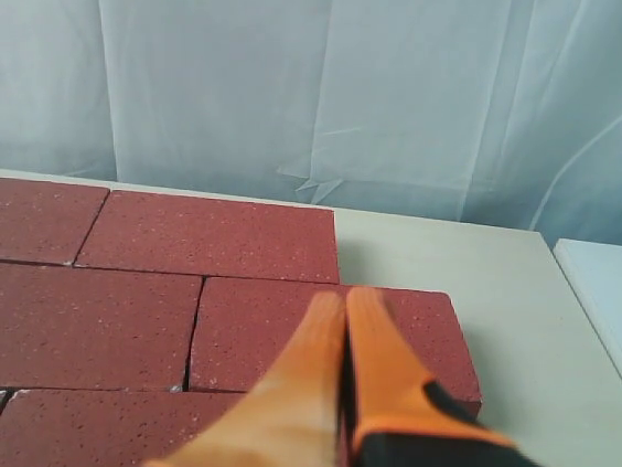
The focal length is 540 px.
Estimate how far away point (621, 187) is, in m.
0.75
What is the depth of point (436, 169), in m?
0.72
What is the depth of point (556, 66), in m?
0.65
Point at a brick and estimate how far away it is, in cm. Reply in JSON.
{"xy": [143, 231], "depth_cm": 52.5}
